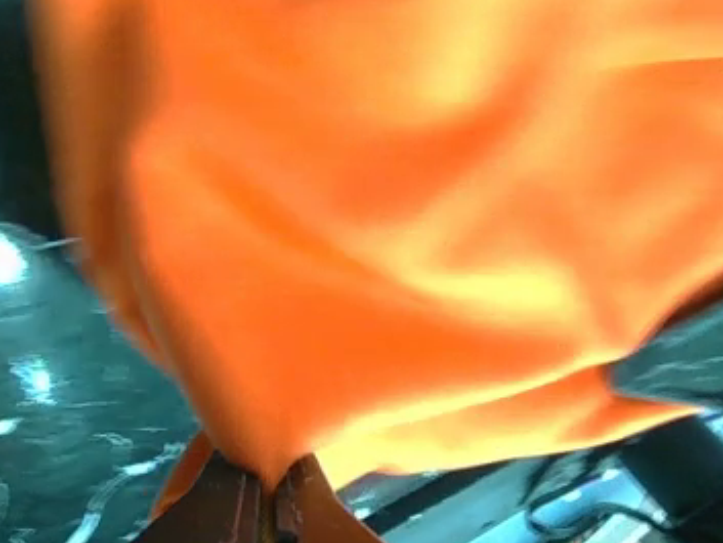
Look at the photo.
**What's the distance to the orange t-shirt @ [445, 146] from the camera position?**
~17.1 centimetres

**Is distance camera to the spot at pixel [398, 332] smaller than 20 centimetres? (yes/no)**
Yes

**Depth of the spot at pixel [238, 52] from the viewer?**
~13.5 centimetres

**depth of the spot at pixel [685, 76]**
~21.9 centimetres

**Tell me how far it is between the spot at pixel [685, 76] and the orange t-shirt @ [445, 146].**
~8.5 centimetres

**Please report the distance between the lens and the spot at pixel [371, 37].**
~14.7 centimetres

